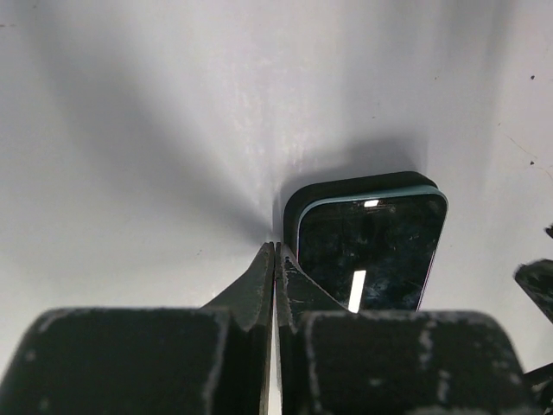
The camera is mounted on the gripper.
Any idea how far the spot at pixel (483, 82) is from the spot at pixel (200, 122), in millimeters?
I get 130mm.
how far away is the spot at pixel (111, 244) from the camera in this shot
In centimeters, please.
13.5cm from the camera.
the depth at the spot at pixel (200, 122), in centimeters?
The spot at pixel (200, 122) sits about 12.4cm away.
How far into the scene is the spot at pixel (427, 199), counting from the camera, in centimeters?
Maybe 14.5cm.
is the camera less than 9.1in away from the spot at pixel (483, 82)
Yes.
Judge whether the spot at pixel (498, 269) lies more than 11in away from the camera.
No.
